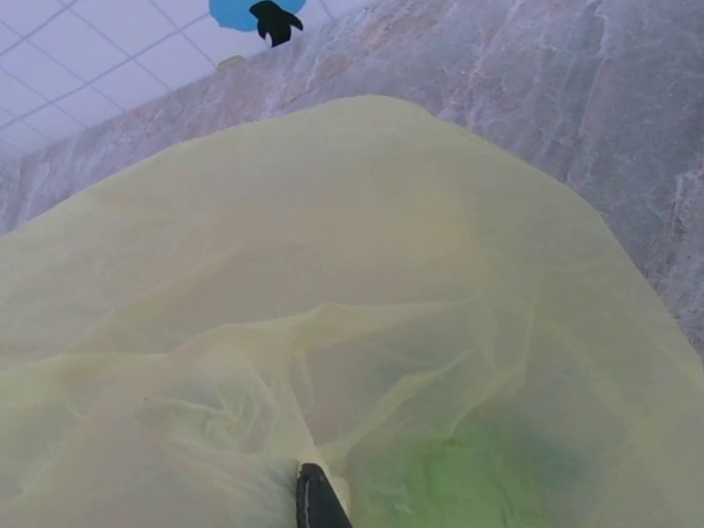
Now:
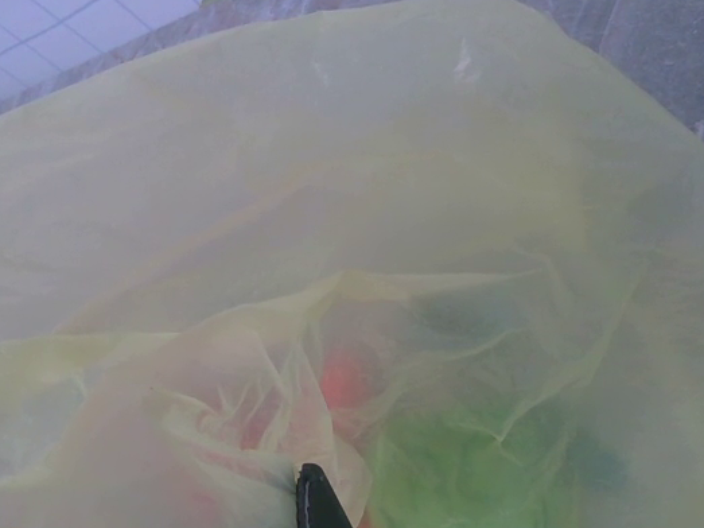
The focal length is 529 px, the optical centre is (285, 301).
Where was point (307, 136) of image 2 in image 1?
[319, 189]
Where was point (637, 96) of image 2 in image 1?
[621, 151]
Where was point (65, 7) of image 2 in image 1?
[92, 71]
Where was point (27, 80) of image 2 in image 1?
[53, 136]
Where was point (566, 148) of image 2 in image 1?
[559, 198]
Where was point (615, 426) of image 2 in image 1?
[617, 458]
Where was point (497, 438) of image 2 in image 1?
[505, 471]
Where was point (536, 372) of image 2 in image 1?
[540, 407]
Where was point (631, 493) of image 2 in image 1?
[636, 523]
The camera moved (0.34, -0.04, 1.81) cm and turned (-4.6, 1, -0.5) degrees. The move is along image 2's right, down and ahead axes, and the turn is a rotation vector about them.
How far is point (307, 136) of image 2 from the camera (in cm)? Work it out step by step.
In image 1: (319, 189)
Lens distortion: small
Without the rotation = (319, 189) rotated by (4.6, -1, 0.5) degrees = (312, 144)
Disparity in y = 144 - 136 = 8 px, too small to triangulate
Depth by eye ≈ 30.9 cm
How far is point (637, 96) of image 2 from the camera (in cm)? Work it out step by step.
In image 1: (621, 151)
Lens distortion: small
Without the rotation = (621, 151) rotated by (4.6, -1, 0.5) degrees = (618, 109)
Disparity in x = 618 - 637 = -19 px
Pixels from centre = 618 - 285 = 333 px
Depth = (focal length · move right - pixels from centre · move ahead) / disparity = (529 · 0.34 - 333 · 1.81) / (-19) = (179.86 - 602.73) / (-19) = -422.87 / (-19) = 22.3 cm
